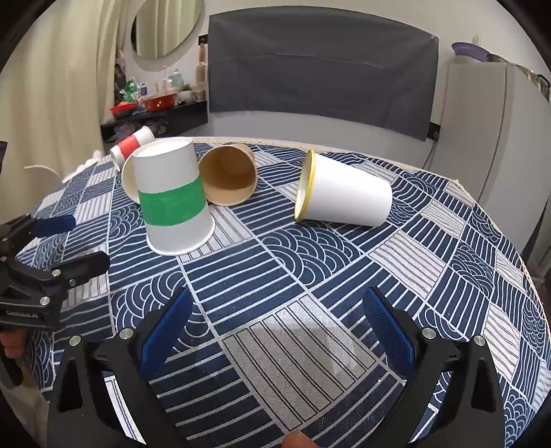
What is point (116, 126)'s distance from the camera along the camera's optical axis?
2.907 feet

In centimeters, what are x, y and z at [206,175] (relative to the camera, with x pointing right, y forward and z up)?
(-8.2, 23.6, 6.4)

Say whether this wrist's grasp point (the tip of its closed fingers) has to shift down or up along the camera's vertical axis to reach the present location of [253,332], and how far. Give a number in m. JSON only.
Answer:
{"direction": "down", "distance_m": 0.030}

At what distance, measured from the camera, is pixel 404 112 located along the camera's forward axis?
0.757 meters

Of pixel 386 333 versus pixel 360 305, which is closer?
pixel 386 333

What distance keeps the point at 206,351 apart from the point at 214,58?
4.024ft

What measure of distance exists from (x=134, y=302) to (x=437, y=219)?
375 millimetres

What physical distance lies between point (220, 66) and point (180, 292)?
1165 millimetres

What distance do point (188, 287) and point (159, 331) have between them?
0.081 m

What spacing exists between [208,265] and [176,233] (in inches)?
1.50

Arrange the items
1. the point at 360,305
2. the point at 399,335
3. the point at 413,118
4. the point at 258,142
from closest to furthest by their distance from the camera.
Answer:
the point at 399,335 → the point at 360,305 → the point at 258,142 → the point at 413,118

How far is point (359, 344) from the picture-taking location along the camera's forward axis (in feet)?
0.384

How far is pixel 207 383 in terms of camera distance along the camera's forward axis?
0.095 metres

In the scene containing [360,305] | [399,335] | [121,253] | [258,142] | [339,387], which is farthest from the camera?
[258,142]

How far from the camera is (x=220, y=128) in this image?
1.055m

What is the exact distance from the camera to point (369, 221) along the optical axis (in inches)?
7.84

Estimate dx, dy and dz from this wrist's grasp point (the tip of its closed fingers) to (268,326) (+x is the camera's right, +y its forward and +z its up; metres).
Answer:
(-0.005, 0.000, -0.027)

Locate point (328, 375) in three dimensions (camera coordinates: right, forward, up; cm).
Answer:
(3.2, 10.1, -8.7)

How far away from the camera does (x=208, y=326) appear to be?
0.125m

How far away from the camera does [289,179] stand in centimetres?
30.3

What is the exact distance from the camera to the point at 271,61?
774mm

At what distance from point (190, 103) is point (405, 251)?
109.6 cm

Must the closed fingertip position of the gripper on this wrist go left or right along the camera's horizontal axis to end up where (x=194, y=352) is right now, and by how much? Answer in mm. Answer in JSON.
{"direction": "left", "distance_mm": 52}

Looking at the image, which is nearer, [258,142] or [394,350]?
[394,350]

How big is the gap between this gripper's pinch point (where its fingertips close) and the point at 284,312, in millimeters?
23

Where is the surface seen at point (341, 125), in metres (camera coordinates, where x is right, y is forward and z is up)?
(0.320, 0.897, 0.498)

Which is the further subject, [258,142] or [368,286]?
[258,142]
